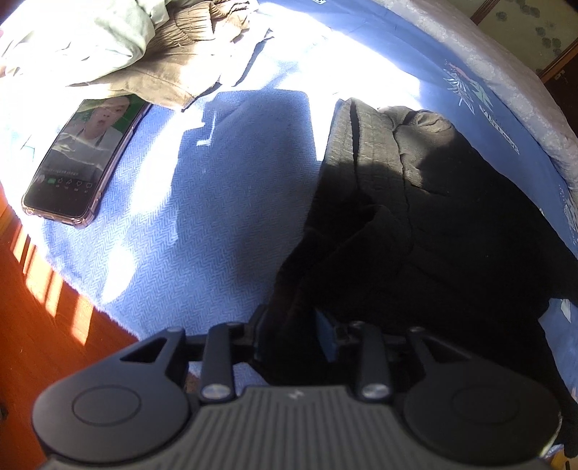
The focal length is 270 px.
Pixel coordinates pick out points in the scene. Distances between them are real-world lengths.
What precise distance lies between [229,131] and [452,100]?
0.440 m

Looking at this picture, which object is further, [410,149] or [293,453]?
[410,149]

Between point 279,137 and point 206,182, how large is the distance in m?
0.079

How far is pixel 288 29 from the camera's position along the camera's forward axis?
303 mm

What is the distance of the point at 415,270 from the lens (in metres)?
0.191

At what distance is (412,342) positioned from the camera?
80 millimetres

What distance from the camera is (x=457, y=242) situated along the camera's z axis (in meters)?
0.205

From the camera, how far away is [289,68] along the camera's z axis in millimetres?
263

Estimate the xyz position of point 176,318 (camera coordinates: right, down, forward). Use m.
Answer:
(-0.074, 0.044, 0.150)

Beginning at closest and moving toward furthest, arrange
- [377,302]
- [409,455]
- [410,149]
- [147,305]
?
[409,455]
[147,305]
[377,302]
[410,149]

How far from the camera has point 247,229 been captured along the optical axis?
0.182 metres

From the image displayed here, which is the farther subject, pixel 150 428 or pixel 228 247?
pixel 228 247

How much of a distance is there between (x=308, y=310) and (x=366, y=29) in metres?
0.551

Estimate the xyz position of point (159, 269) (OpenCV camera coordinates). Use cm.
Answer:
(-8.7, 1.4, 15.5)

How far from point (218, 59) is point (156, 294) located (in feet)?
0.654

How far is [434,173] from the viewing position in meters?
0.229

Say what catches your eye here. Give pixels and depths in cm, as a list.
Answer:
- blue bedspread (216, 224): 17.6 cm
- phone (83, 162): 14.6 cm
- black pants (415, 224): 20.8 cm

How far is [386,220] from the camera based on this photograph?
192 millimetres
